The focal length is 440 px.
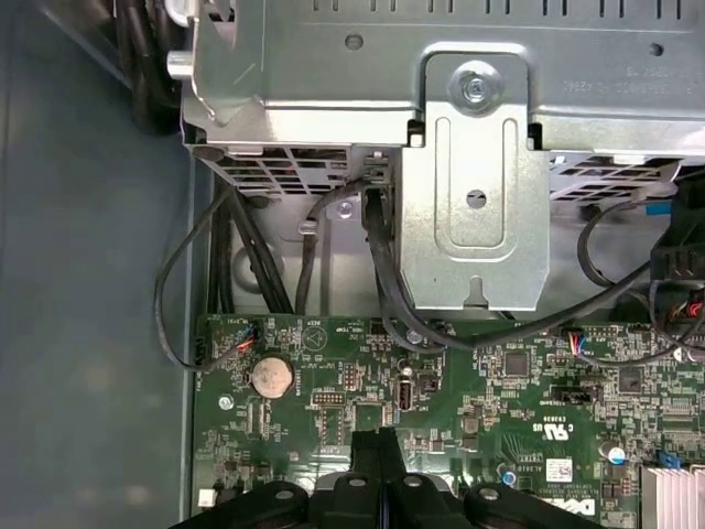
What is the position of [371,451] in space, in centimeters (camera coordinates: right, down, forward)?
(0.7, 5.6, 13.4)

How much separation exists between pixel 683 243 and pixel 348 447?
17.0 centimetres

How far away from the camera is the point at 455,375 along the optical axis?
220 mm

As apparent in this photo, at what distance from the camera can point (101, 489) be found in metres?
0.142

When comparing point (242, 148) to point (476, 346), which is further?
point (476, 346)

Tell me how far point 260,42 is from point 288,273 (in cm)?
12.7

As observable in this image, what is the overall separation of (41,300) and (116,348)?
0.046 meters

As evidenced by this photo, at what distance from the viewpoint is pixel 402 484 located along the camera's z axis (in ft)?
0.348

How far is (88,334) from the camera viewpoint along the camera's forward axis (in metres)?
0.133

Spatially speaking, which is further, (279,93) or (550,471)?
(550,471)

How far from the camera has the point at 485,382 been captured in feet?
0.722

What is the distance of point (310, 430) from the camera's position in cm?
22.0

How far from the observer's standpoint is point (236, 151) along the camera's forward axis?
0.148 m

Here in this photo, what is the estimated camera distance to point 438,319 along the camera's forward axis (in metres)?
0.224

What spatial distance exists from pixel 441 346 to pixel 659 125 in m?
0.127

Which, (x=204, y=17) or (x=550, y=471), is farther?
(x=550, y=471)

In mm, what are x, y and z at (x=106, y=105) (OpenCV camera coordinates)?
(-79, -53, 140)

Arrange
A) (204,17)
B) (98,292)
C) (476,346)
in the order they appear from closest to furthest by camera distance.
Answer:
1. (204,17)
2. (98,292)
3. (476,346)

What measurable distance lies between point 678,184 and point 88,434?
23.8 cm

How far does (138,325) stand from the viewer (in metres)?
0.166

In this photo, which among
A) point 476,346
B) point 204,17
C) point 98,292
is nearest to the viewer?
point 204,17

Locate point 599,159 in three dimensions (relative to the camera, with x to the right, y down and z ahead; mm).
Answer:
(88, -39, 153)

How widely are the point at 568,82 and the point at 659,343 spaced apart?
153 millimetres
